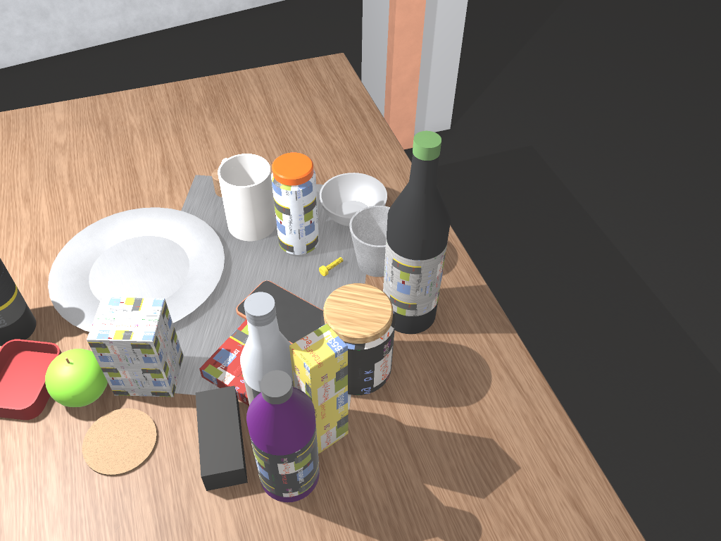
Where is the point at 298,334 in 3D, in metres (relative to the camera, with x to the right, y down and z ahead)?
(-0.083, 0.086, 0.903)

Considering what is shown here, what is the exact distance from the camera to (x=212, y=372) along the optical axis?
0.845m

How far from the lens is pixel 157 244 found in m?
1.016

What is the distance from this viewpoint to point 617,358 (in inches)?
77.17

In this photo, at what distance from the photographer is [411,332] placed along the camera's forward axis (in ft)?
2.994

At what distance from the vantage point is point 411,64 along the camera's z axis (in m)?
2.313

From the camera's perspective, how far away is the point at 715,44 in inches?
123.83

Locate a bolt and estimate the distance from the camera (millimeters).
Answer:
(327, 268), 979 millimeters

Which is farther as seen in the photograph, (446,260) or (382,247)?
(446,260)

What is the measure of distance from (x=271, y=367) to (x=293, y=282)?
291 mm

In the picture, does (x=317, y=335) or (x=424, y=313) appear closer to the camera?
(x=317, y=335)

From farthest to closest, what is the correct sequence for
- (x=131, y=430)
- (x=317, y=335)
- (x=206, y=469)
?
1. (x=131, y=430)
2. (x=206, y=469)
3. (x=317, y=335)

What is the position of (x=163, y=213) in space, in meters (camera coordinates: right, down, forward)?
(-0.309, -0.090, 1.049)

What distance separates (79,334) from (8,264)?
0.190m

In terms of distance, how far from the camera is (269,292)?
0.951m

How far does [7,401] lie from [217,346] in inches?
10.40

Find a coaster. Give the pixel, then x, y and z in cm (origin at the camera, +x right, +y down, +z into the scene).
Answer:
[120,442], at (-28.8, 20.5, 80.0)

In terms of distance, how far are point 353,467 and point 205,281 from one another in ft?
1.144

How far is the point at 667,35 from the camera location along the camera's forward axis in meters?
3.196
